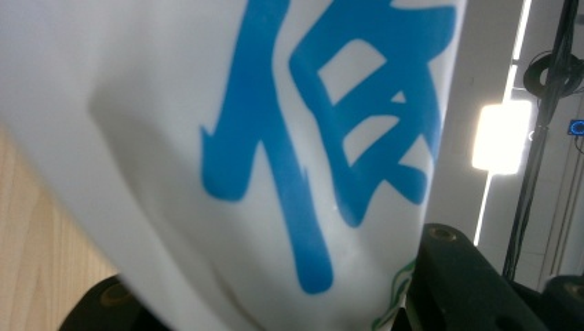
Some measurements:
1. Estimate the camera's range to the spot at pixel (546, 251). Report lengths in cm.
198.2 cm
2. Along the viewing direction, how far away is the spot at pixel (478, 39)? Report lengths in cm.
188.9 cm
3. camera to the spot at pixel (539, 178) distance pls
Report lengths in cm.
193.5 cm
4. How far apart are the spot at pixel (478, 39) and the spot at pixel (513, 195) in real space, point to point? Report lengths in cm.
103.1 cm
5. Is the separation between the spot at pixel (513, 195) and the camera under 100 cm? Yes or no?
no
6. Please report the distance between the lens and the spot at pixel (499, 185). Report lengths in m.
1.945 m
